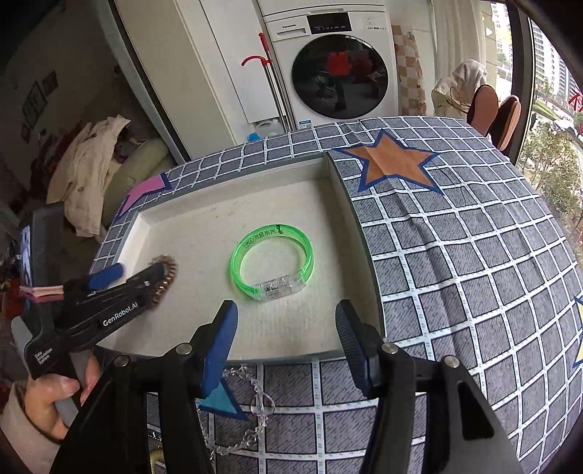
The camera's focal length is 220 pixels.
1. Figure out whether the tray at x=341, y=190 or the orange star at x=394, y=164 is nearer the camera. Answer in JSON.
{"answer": "tray"}
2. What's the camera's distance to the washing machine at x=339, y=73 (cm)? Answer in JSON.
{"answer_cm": 82.7}
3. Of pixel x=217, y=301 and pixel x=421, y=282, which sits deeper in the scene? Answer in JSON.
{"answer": "pixel x=217, y=301"}
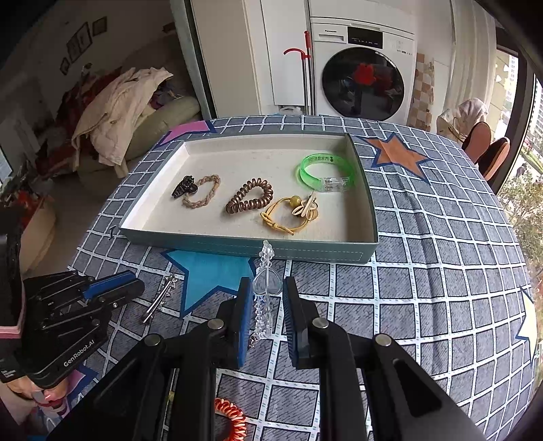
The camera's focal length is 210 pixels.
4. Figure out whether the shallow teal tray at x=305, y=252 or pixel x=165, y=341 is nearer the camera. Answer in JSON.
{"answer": "pixel x=165, y=341"}
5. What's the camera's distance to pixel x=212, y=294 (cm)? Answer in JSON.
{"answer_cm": 18.8}
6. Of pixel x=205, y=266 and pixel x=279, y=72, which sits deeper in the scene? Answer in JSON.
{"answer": "pixel x=279, y=72"}
